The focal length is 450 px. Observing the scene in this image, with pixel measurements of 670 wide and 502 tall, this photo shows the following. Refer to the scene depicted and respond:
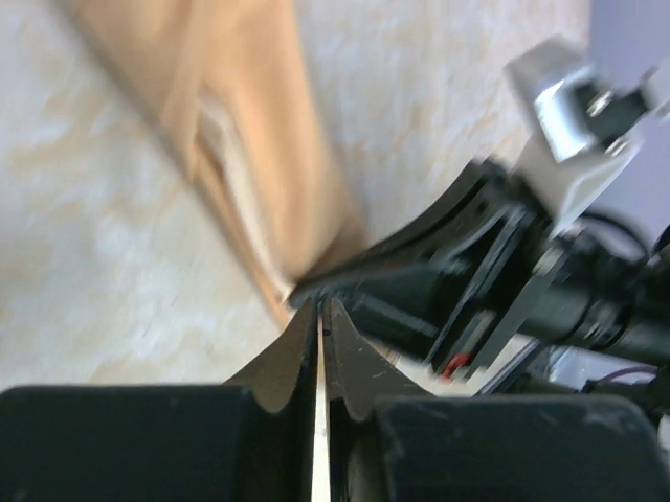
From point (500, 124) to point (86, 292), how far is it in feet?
1.284

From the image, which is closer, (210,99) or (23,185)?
(23,185)

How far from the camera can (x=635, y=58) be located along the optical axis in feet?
2.062

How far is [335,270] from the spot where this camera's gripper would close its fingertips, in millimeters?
92

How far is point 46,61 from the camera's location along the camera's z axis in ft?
0.517

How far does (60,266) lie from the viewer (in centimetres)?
16.9

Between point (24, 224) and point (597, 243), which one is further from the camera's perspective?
point (597, 243)

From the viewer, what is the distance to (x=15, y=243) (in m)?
0.157

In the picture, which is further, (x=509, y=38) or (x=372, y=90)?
(x=509, y=38)

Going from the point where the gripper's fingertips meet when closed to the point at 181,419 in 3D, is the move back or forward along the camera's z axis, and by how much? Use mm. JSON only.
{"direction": "back", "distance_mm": 117}

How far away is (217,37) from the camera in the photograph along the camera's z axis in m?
0.196

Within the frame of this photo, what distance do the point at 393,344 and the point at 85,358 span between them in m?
0.147

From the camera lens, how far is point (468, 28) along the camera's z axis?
1.221 ft

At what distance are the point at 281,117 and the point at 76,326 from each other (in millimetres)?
131

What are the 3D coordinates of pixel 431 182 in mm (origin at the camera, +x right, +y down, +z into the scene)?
(76, -54, 357)

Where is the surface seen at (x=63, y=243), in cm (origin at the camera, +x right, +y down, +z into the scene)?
(-10.4, -0.3, 16.9)

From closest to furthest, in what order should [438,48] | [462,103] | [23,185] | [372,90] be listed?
1. [23,185]
2. [372,90]
3. [438,48]
4. [462,103]

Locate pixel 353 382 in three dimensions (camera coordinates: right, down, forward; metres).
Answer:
(0.003, 0.023, 0.080)

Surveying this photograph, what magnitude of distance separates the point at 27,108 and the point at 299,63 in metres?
0.122

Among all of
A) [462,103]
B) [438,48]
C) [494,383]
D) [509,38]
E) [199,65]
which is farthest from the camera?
[494,383]

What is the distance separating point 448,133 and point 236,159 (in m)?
0.218

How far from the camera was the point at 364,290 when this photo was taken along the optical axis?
232 millimetres

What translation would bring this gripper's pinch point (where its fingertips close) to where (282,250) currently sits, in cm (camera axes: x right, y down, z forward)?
(-2.3, -2.0, 8.9)

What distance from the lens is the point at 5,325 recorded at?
0.157 meters

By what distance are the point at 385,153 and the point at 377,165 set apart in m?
0.012

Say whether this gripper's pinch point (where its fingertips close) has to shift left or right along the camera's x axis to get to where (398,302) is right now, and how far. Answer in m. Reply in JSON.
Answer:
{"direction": "right", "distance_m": 0.037}

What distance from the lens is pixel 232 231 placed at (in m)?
0.224
